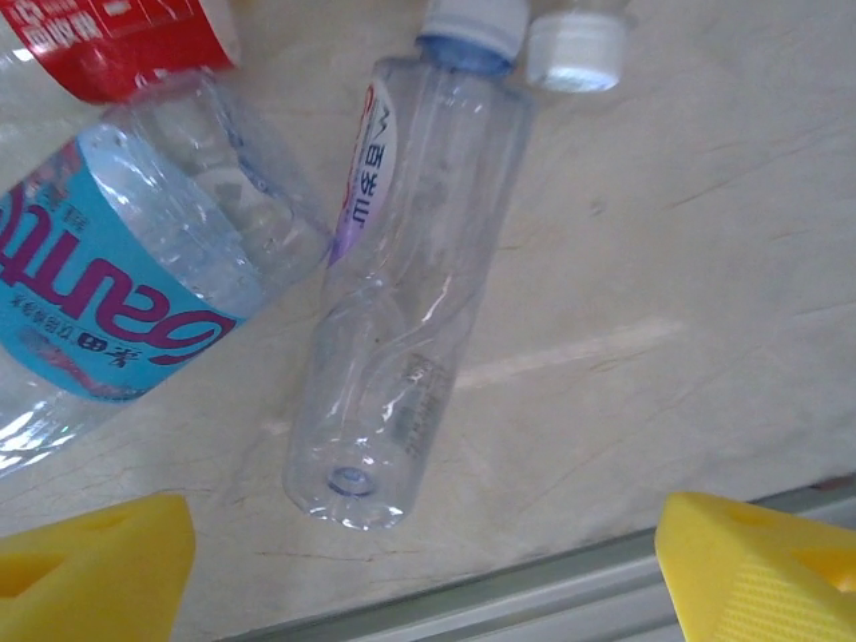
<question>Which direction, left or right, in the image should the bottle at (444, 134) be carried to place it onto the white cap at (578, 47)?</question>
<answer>right</answer>
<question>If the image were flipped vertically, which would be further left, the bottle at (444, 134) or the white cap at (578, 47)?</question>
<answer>the bottle</answer>
